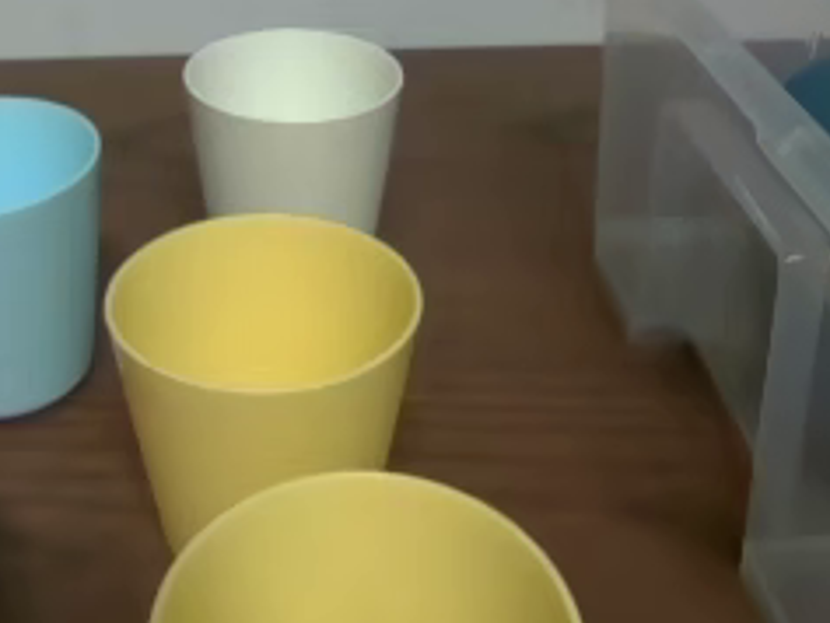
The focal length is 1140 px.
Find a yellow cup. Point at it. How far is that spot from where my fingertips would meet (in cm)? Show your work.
Where the fingertips would meet: pixel (314, 617), depth ≈ 9.5 cm
Yellow cup: pixel (260, 306), depth ≈ 31.8 cm
Ahead = object depth - fingertip depth = 31.8 - 9.5 = 22.3 cm
Right of the fingertips ≈ -1.7 cm
Down from the fingertips ≈ -0.8 cm
Total distance = √(ahead² + right² + down²) = √(22.3² + (-1.7)² + (-0.8)²) = 22.4 cm
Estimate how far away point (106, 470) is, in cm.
34.3
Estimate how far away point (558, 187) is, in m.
0.492
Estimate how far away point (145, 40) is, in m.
0.595
